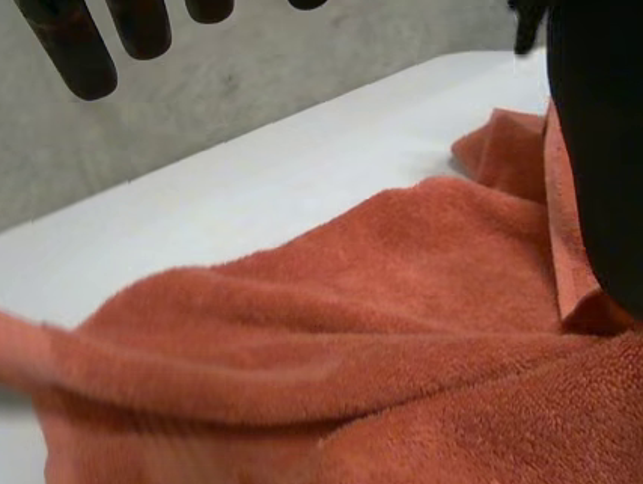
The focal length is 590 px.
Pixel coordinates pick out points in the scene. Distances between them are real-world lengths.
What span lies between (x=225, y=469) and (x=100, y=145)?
0.54 meters

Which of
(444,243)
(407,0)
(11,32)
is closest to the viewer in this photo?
(444,243)

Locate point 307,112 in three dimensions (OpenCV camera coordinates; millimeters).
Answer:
(-20, -188, 852)

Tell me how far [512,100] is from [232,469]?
0.59 m

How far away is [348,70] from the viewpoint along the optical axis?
905mm

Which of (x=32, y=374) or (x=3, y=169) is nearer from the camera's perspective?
(x=32, y=374)

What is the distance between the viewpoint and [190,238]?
524mm

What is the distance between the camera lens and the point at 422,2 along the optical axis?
961 mm

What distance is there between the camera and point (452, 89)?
80.5cm

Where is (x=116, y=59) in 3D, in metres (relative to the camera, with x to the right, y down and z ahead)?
(-0.240, -0.214, 0.687)

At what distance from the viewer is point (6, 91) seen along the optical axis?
62.8 cm

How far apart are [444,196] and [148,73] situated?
1.497ft

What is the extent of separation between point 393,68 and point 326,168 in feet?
1.34

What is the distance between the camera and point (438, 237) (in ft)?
1.35

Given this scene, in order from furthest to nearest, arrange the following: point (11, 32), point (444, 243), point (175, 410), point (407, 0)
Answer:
1. point (407, 0)
2. point (11, 32)
3. point (444, 243)
4. point (175, 410)

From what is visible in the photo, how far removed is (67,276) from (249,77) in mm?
409

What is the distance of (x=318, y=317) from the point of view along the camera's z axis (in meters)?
0.34

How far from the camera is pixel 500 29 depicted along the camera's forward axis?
1091 millimetres

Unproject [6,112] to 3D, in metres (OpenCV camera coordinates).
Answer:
(-0.341, -0.140, 0.633)

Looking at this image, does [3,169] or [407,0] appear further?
[407,0]

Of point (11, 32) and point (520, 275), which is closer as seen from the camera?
point (520, 275)

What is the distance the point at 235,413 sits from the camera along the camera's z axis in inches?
11.12

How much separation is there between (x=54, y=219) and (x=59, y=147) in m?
0.09
